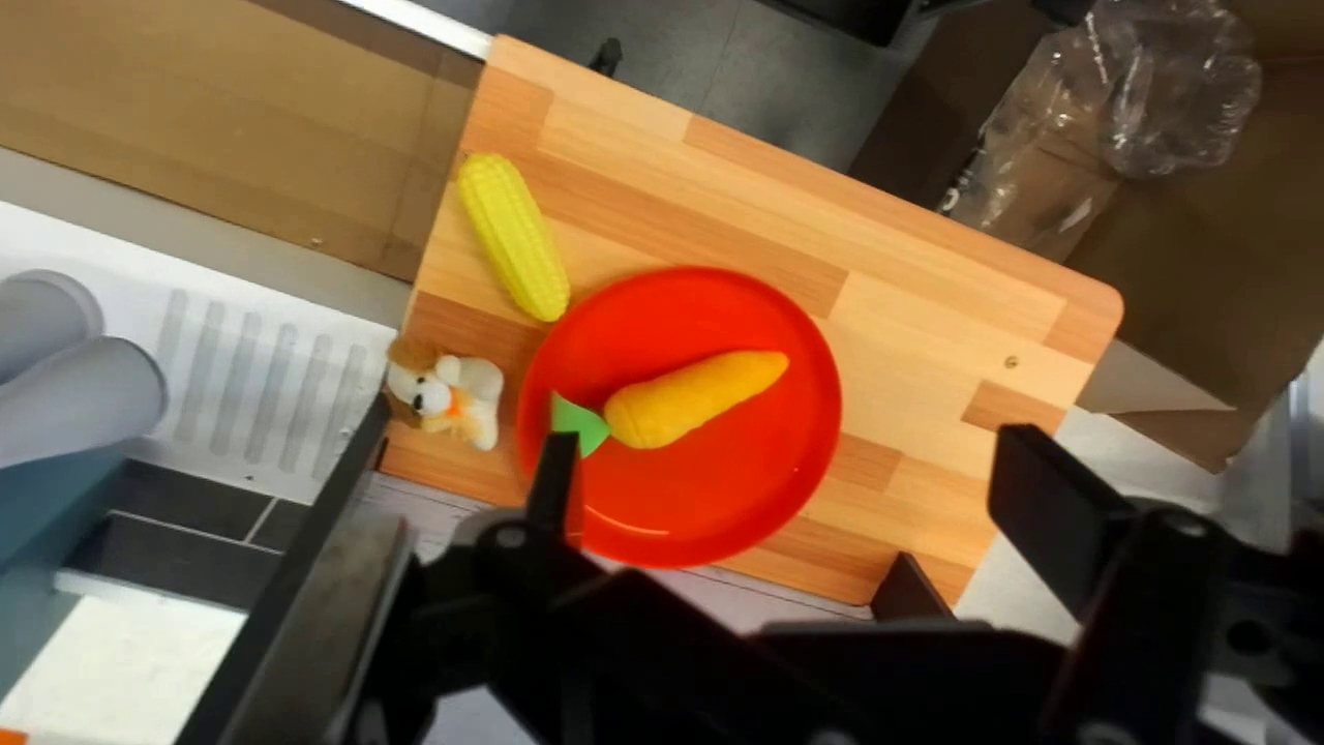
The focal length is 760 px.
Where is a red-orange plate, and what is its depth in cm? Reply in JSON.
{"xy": [687, 500], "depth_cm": 45.7}
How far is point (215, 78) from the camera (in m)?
0.440
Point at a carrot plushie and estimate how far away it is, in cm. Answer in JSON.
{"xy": [664, 407], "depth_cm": 41.4}
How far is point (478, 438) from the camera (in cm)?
40.9
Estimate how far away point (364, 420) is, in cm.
39.3
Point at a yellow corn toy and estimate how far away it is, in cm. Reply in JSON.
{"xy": [508, 220], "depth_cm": 37.4}
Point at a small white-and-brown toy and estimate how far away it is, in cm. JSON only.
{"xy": [443, 386], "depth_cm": 39.4}
